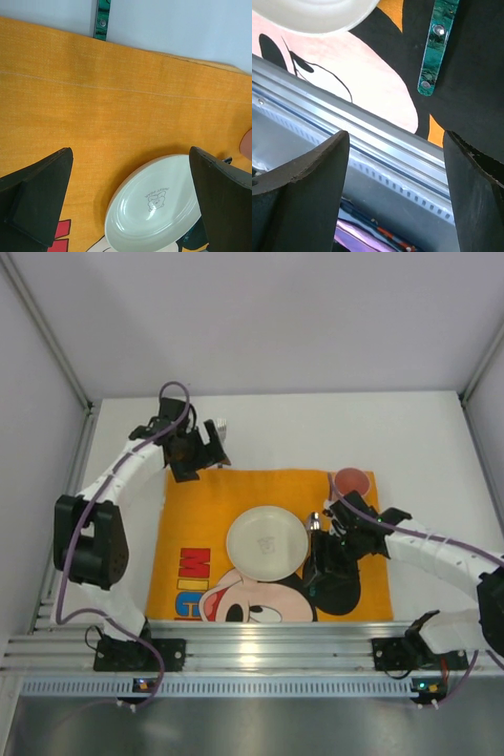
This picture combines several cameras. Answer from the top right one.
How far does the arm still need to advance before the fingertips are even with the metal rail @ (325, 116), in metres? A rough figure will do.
~0.10 metres.
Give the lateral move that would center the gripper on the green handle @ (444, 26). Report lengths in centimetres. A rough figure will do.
Right 3 centimetres.
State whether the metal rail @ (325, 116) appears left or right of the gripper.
Left.
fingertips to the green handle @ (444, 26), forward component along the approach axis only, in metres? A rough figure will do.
~0.04 metres.
